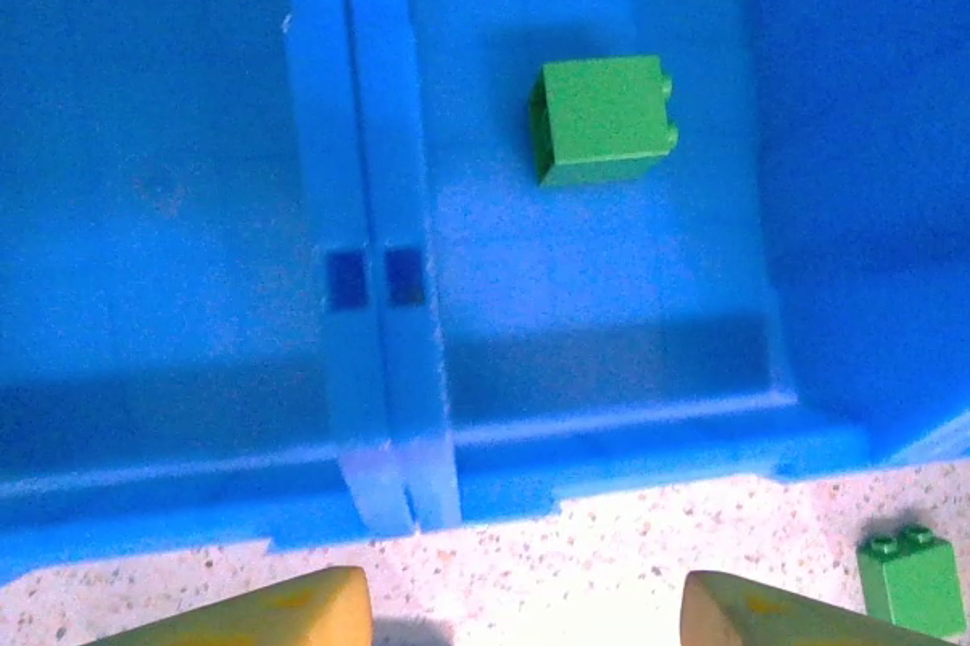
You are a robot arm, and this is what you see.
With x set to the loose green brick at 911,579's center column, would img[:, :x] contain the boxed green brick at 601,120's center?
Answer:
yes
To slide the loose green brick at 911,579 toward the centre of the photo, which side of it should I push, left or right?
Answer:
right
